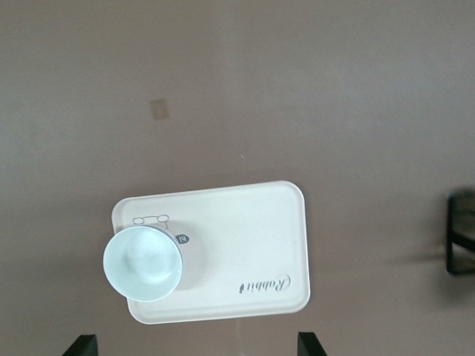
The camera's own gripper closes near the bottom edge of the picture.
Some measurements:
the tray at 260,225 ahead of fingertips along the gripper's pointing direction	37.8 centimetres
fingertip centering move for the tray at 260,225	7.4 centimetres to the right, 0.8 centimetres up
